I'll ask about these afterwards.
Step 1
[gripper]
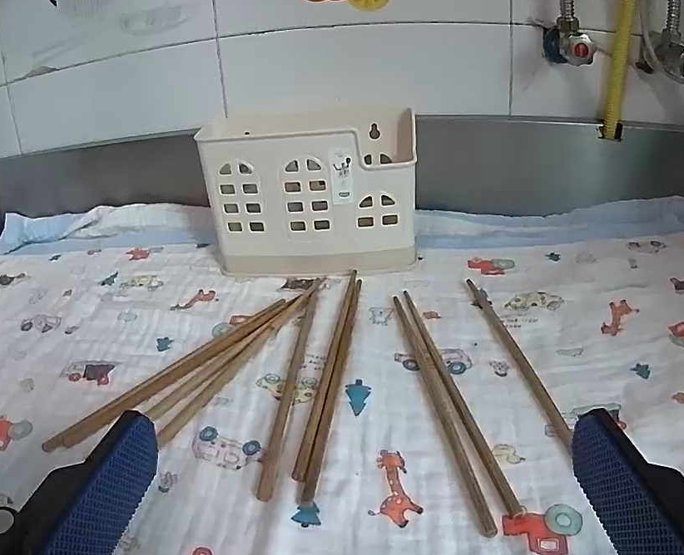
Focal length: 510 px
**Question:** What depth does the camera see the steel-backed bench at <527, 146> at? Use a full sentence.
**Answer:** In this image, the depth of the steel-backed bench at <527, 146> is roughly 53.4 centimetres.

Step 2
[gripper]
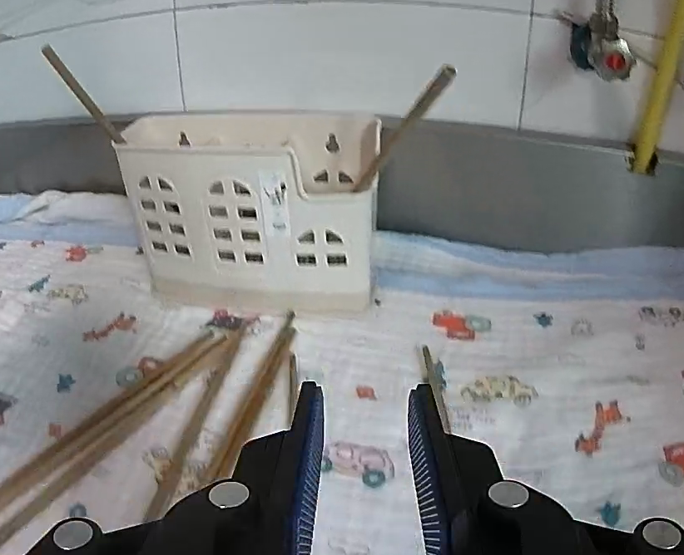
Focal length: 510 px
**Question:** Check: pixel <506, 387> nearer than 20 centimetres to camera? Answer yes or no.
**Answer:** No.

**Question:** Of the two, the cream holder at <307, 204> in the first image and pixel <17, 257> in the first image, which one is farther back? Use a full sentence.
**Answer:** Of the cream holder at <307, 204> in the first image and pixel <17, 257> in the first image, the one sitting further away is pixel <17, 257> in the first image.

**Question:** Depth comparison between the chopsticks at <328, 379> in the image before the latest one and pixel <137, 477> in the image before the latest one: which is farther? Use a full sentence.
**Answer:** Comparing how far the chopsticks at <328, 379> in the image before the latest one and pixel <137, 477> in the image before the latest one are from the camera, the farther is the chopsticks at <328, 379> in the image before the latest one.

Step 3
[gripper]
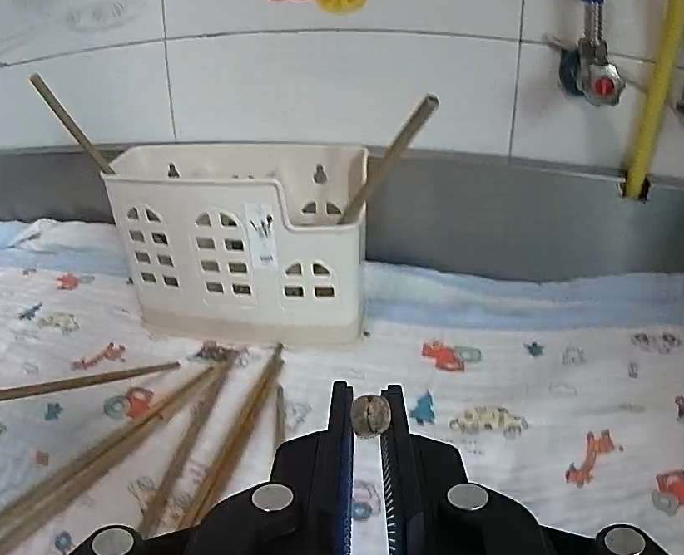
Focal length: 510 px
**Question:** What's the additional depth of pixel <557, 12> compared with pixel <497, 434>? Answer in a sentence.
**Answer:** The distance from the camera to pixel <557, 12> minus the distance to pixel <497, 434> comes out to 4.9 centimetres.

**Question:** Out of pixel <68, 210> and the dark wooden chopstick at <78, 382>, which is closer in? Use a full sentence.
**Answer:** In this photo, of pixel <68, 210> and the dark wooden chopstick at <78, 382>, the one closer to the camera is the dark wooden chopstick at <78, 382>.

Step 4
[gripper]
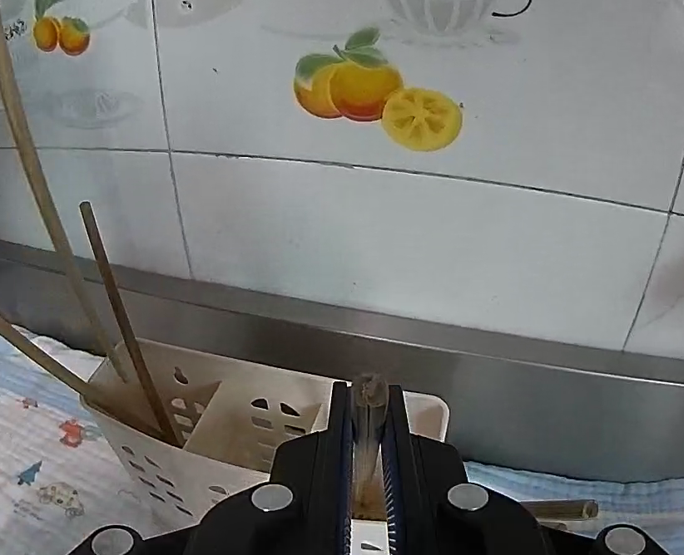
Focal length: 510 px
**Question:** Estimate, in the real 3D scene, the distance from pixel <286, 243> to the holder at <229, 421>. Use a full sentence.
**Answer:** The actual distance between pixel <286, 243> and the holder at <229, 421> is close to 12.8 centimetres.

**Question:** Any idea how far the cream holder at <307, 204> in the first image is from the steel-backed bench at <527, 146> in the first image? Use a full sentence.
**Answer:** The estimated distance from the steel-backed bench at <527, 146> in the first image to the cream holder at <307, 204> in the first image is 26.5 centimetres.

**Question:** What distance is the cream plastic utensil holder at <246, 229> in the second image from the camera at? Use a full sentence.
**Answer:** From where the picture was taken, the cream plastic utensil holder at <246, 229> in the second image is about 36.1 centimetres away.

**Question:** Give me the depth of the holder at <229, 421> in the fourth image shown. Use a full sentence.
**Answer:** Looking through the camera, the holder at <229, 421> in the fourth image shown is about 29.9 centimetres away.

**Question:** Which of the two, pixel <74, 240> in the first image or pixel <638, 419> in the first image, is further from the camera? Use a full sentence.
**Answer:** Of pixel <74, 240> in the first image and pixel <638, 419> in the first image, the more remote from the camera is pixel <74, 240> in the first image.

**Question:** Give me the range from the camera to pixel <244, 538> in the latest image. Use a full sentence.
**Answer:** The distance from the camera to pixel <244, 538> in the latest image is 6.5 centimetres.

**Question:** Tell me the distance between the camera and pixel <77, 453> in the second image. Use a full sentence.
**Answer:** Pixel <77, 453> in the second image is at a depth of 29.0 centimetres.

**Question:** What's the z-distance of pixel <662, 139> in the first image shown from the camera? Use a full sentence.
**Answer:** Along the camera's viewing axis, pixel <662, 139> in the first image shown is 50.7 centimetres out.

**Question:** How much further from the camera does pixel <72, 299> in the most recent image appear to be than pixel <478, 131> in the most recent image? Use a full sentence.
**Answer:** The distance from the camera to pixel <72, 299> in the most recent image exceeds that to pixel <478, 131> in the most recent image by 15.7 centimetres.

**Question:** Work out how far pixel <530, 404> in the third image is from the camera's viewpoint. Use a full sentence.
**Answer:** Pixel <530, 404> in the third image sits 33.2 centimetres from the camera.

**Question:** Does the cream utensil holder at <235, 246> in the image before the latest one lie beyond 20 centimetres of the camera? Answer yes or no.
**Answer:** Yes.

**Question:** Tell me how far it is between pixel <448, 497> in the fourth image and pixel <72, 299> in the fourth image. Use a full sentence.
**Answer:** The vector from pixel <448, 497> in the fourth image to pixel <72, 299> in the fourth image has a length of 44.2 centimetres.

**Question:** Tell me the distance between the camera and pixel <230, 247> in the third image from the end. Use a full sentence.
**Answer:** The z-distance from the camera to pixel <230, 247> in the third image from the end is 37.3 centimetres.

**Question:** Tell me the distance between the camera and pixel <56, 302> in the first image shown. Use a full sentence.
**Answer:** From where the picture was taken, pixel <56, 302> in the first image shown is about 47.6 centimetres away.

